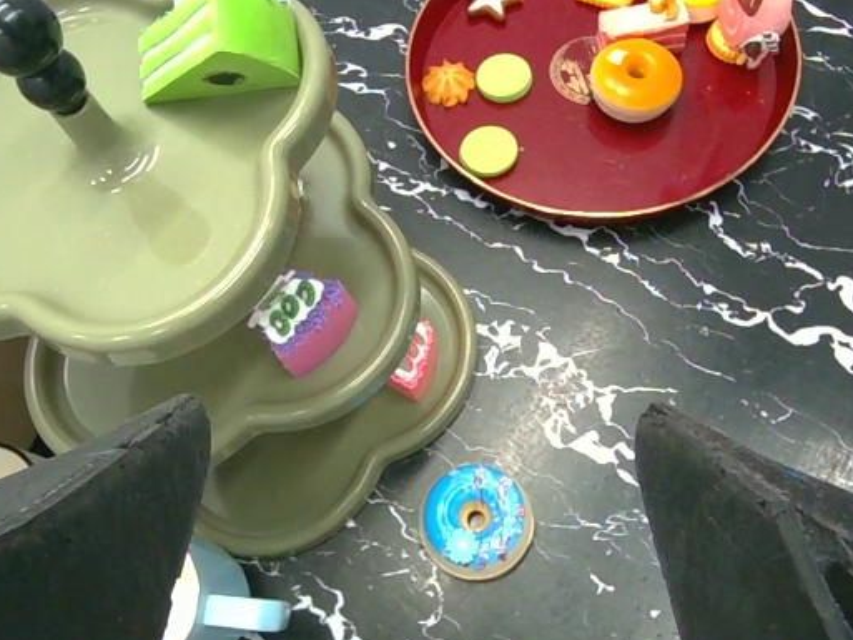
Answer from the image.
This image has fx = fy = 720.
Relative to the gripper, the green cake is on the left.
The gap from the gripper tips to the light-blue mug is around 27.0 centimetres.
Measured at the fingertips, my distance to the tray seen at (602, 172) is 43.7 centimetres.
The gap from the gripper tips to the blue donut is around 30.6 centimetres.
